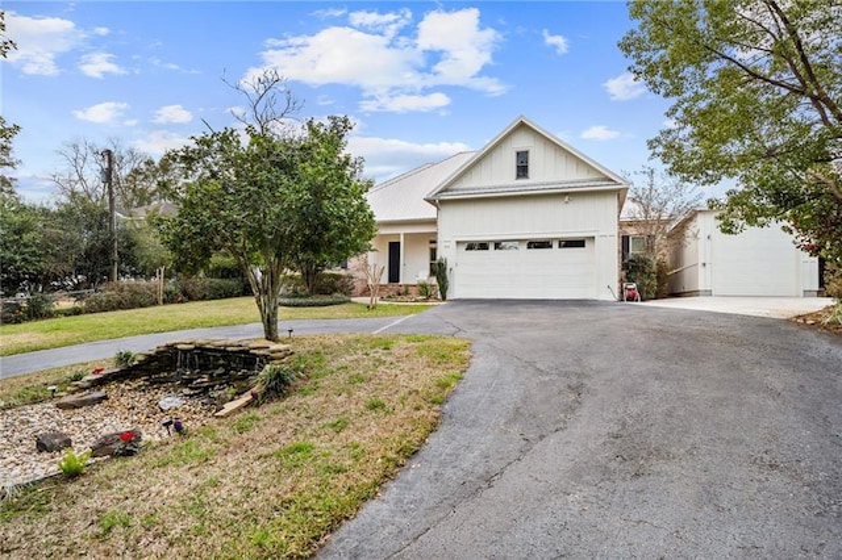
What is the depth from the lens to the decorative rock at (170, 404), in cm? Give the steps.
Edge pixels: (158, 405), (183, 400)
Actual span across the line of sight ≈ 38.7 cm
Span in pixels = √((183 − 158)² + (405 − 400)²) = 25 px
Focal length ≈ 450 px
Distance = focal length × actual span ÷ span in pixels = 450 × 38.7 ÷ 25 = 696.6 cm
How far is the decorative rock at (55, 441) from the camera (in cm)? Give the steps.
Edge pixels: (35, 444), (71, 440)
Actual span across the line of sight ≈ 41.1 cm
Span in pixels = √((71 − 35)² + (444 − 440)²) = 36 px
Distance = focal length × actual span ÷ span in pixels = 450 × 41.1 ÷ 36 = 513.8 cm
